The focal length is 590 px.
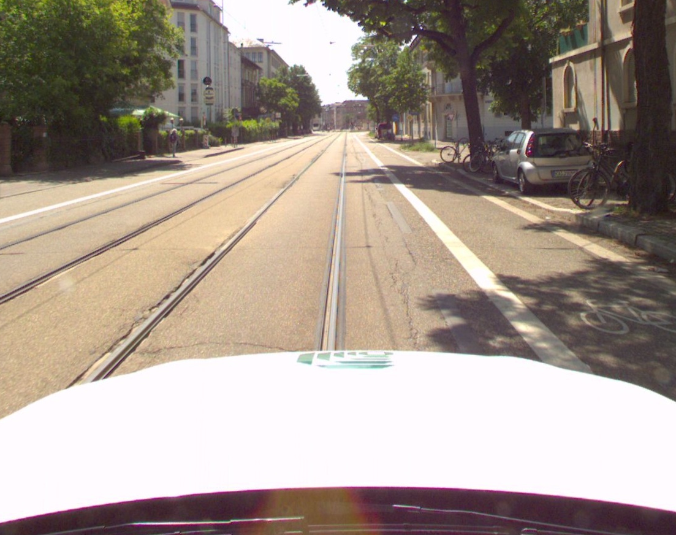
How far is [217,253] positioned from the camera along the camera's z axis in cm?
734

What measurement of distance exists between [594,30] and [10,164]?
2055 centimetres

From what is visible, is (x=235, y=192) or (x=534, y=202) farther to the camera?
(x=235, y=192)

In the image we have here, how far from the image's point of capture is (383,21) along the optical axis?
21852 millimetres

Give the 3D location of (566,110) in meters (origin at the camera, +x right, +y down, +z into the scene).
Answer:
(9.20, -6.19, 23.19)

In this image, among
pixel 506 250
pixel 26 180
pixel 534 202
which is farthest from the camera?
pixel 26 180

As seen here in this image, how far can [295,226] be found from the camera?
8.99 metres

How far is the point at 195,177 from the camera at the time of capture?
17981mm

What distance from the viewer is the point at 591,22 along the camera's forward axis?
66.1ft

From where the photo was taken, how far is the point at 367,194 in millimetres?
13048

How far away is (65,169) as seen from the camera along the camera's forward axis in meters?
21.8

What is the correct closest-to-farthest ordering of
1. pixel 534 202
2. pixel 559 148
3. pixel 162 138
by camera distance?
1. pixel 534 202
2. pixel 559 148
3. pixel 162 138

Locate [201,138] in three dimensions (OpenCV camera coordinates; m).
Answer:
(-10.61, -9.74, 44.93)

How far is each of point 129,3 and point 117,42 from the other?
320 cm

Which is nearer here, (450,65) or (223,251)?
(223,251)

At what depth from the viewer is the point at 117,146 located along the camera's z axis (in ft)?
94.3

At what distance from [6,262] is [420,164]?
18500 mm

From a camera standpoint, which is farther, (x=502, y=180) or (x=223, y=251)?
(x=502, y=180)

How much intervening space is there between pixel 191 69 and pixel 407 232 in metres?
64.2

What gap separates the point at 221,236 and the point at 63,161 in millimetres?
18182

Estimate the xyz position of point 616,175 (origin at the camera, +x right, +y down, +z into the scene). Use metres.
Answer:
(4.83, -1.58, 10.25)

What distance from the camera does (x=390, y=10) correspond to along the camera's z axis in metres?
20.2

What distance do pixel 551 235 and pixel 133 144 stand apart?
27153 millimetres
